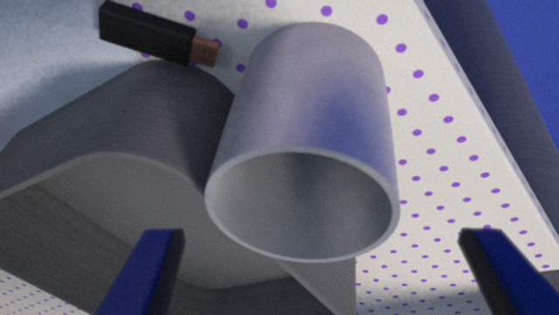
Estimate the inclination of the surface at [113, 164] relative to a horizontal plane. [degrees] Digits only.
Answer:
0
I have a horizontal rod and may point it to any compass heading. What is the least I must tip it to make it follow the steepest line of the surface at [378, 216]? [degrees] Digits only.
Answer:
90
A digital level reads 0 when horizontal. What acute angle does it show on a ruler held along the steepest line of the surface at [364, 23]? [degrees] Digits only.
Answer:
0
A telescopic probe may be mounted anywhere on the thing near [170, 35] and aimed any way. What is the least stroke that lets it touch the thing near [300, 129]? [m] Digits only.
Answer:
0.014
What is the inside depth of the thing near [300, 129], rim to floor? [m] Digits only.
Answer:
0.076
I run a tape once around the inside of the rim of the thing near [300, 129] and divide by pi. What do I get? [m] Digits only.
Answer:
0.067
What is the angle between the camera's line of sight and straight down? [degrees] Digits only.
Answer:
48
